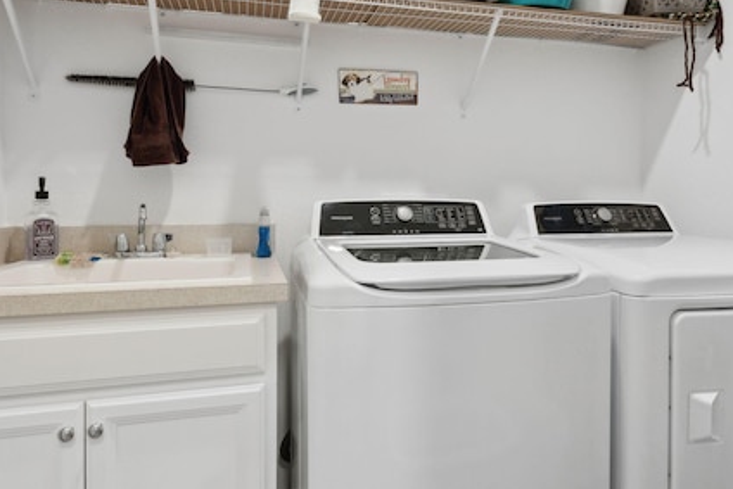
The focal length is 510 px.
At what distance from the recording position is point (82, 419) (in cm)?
125

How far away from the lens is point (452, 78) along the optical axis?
2.00m

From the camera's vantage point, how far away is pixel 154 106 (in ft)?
5.53

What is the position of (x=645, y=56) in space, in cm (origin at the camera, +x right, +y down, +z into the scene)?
(126, -85, 211)

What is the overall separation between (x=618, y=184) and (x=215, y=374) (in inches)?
72.1

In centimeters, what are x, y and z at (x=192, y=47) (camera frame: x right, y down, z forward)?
(-61, -71, 181)

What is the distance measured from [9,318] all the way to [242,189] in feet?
2.77

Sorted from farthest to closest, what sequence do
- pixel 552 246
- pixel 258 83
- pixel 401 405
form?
1. pixel 258 83
2. pixel 552 246
3. pixel 401 405

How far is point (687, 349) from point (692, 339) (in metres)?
0.03

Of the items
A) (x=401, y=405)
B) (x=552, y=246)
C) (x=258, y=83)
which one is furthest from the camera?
(x=258, y=83)

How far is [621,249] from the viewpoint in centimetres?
146

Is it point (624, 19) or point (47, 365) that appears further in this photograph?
point (624, 19)

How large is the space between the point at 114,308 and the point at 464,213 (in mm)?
1134

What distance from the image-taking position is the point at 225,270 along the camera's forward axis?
1644 mm

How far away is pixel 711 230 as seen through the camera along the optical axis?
5.94ft

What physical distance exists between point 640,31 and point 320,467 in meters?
1.83

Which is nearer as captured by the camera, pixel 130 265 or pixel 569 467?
pixel 569 467

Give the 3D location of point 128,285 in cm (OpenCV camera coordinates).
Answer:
(-55, 9, 124)

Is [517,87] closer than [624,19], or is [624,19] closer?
[624,19]

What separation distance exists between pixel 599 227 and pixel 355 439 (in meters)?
1.20

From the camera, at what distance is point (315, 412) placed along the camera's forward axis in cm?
115

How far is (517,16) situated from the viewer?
1.67 meters

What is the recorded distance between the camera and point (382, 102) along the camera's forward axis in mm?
1953
